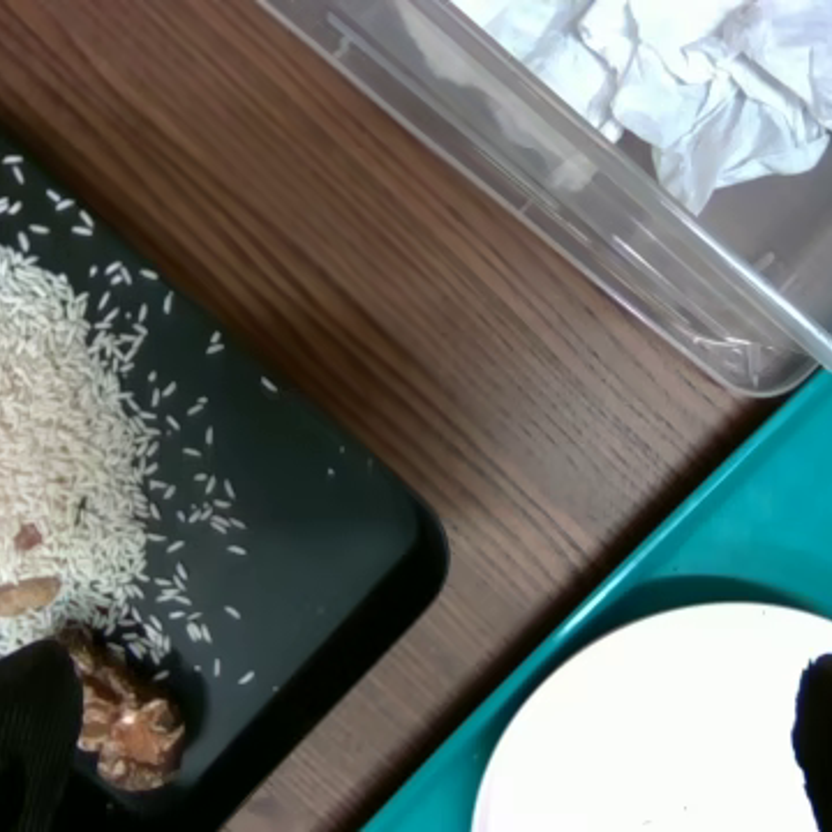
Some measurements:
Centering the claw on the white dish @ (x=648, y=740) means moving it 0.08 m to the right and 0.17 m down.
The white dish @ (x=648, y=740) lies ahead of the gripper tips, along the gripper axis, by 0.14 m.
